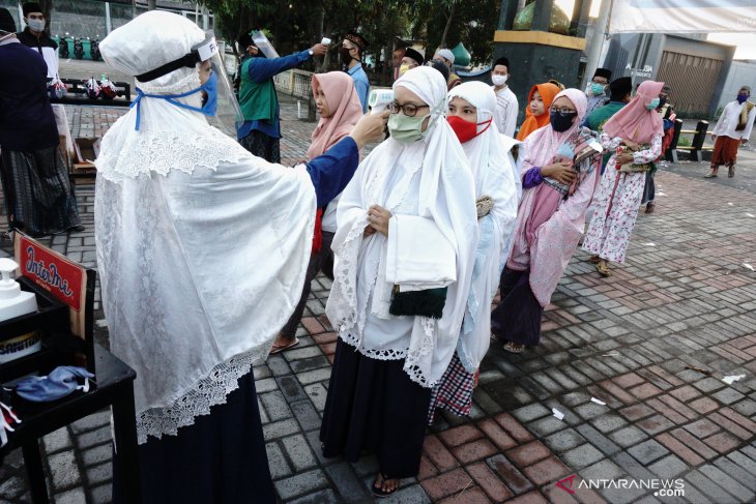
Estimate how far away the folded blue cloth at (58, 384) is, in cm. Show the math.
Edges: (16, 395), (93, 374)
Physical span: about 20.5 cm
Span in pixels = sqrt((93 - 16)^2 + (395 - 374)^2) = 80 px
Focal length: about 510 px
Depth = focal length * physical span / span in pixels = 510 * 20.5 / 80 = 130.7 cm
